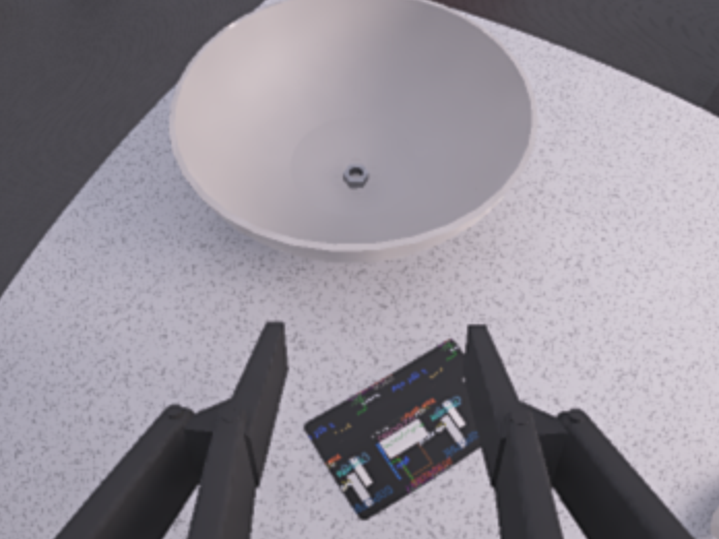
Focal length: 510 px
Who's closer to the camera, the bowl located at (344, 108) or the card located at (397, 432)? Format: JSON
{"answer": "card"}
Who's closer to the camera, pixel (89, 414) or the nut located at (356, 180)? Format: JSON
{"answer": "pixel (89, 414)"}
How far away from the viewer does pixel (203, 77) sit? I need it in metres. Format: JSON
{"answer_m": 0.261}
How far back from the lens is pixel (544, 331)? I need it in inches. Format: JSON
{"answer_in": 9.8}
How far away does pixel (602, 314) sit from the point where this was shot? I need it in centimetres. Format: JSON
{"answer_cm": 25.3}
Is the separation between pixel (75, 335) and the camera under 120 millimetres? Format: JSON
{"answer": false}
